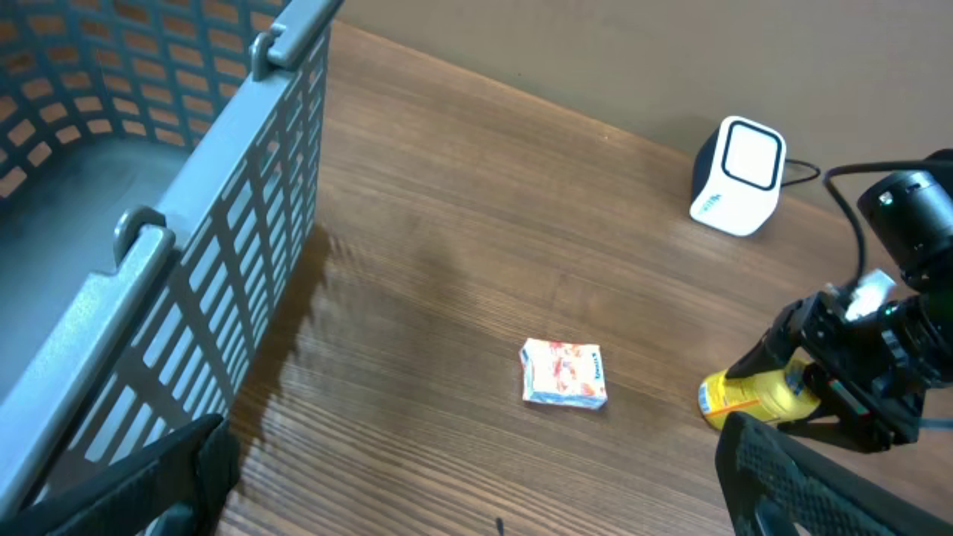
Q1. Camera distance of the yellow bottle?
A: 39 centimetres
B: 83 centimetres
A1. A

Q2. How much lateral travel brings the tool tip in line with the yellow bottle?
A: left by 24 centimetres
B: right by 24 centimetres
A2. B

